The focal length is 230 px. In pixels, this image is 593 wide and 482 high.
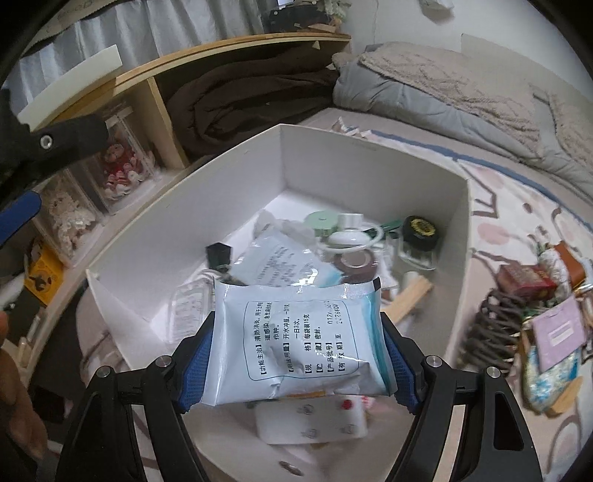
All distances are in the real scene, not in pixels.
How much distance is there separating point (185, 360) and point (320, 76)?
0.783 m

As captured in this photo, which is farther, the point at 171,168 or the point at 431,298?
the point at 171,168

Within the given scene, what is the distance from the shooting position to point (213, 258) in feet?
0.864

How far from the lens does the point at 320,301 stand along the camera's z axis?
104 mm

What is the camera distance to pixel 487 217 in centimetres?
28.2

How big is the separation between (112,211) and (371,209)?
1.866 ft

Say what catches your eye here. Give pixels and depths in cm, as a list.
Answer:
- white remote (315, 419): 13.8 cm
- black-lidded jar (421, 232): 24.0 cm
- white box (371, 152): 24.4 cm
- tape roll (356, 265): 23.3 cm

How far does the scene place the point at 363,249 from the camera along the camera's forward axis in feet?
0.779

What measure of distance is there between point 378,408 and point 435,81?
2.723 feet

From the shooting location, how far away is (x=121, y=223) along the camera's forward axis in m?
0.387

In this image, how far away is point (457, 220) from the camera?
0.199m

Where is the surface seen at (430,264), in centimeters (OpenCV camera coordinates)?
(15.3, 1.0, 23.4)

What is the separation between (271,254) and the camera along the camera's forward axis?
0.223 meters

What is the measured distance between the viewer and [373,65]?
0.517 meters

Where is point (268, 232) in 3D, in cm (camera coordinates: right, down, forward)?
(-3.2, -2.4, 23.9)

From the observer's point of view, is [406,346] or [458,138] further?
[458,138]

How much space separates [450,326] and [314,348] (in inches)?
3.32

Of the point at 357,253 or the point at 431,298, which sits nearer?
the point at 431,298
